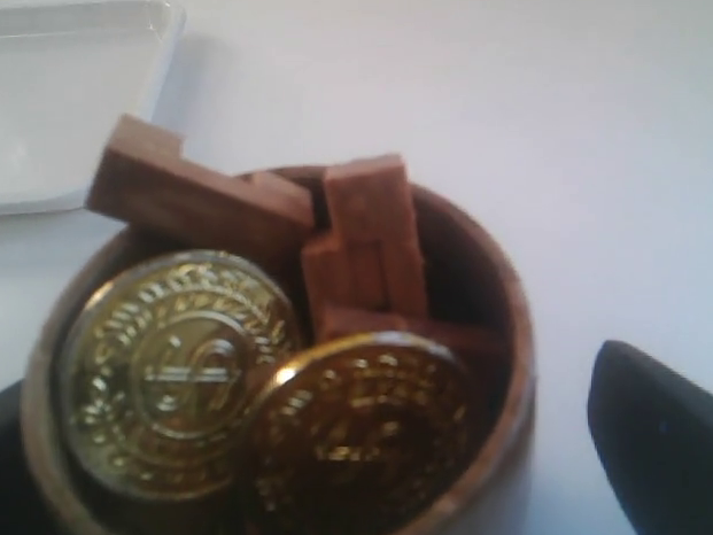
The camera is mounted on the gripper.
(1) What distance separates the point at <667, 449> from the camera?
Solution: Around 9.4 centimeters.
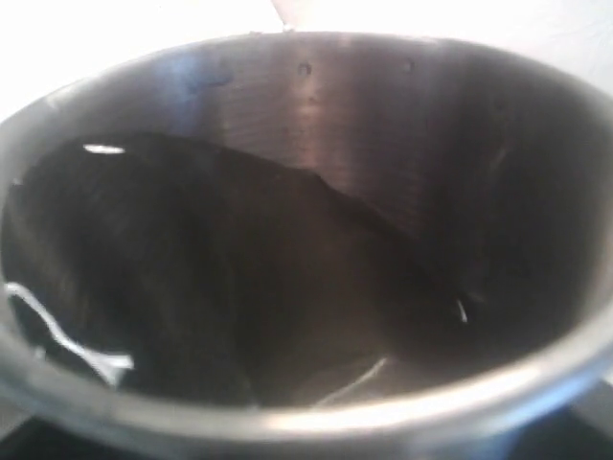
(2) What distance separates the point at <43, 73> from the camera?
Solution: Around 49.6 centimeters.
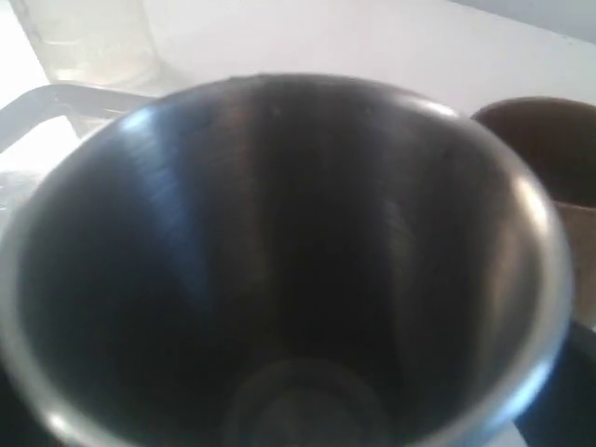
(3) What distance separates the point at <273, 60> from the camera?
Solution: Around 39.9 centimeters.
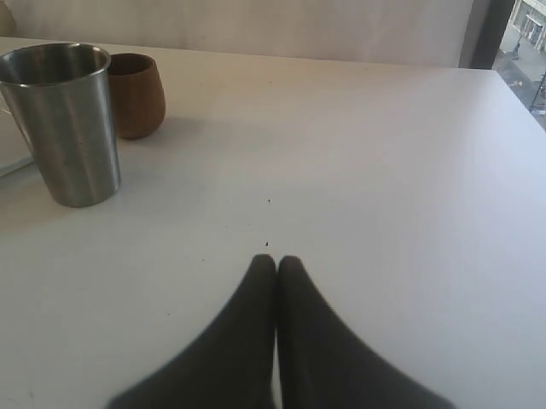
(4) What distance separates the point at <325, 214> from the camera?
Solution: Around 36.8 centimeters.
